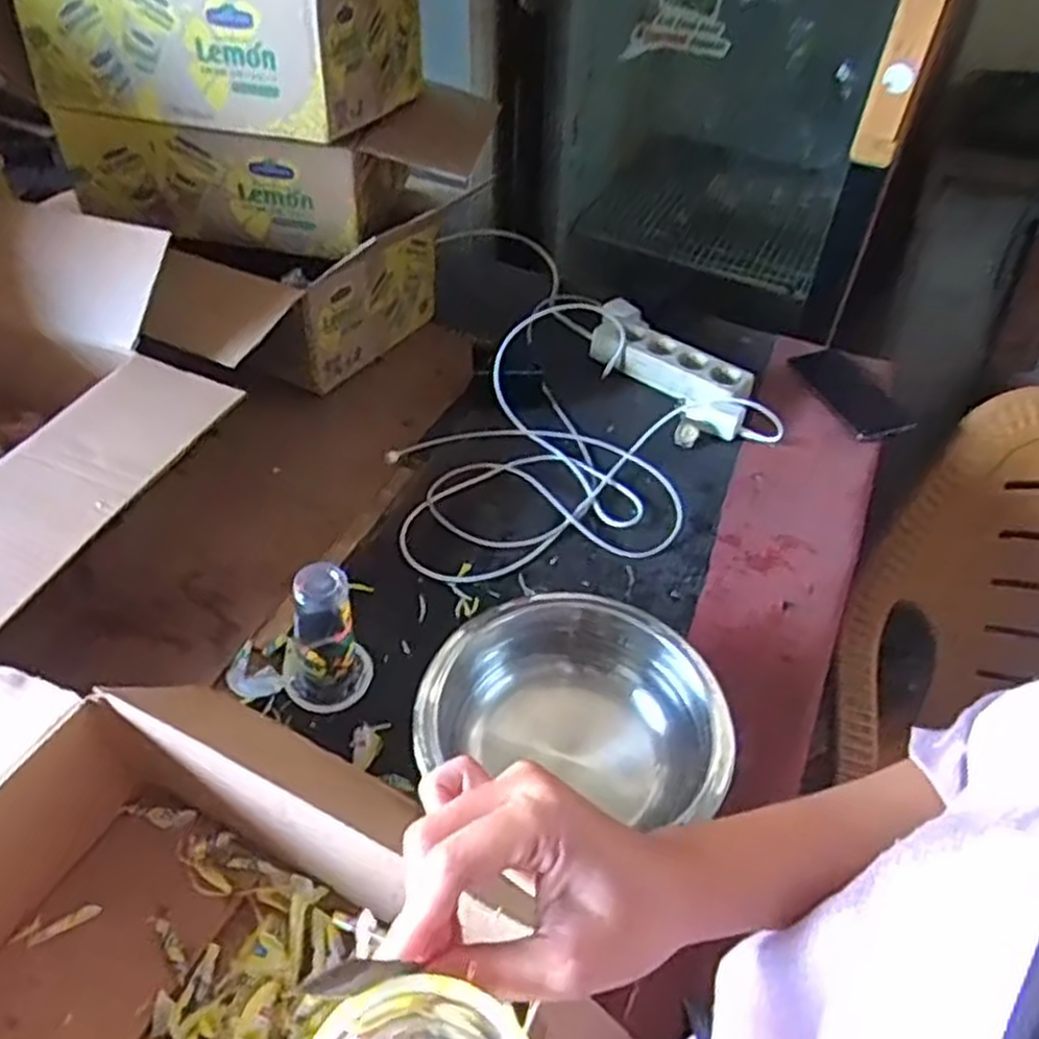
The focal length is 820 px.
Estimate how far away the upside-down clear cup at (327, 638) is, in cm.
65.1
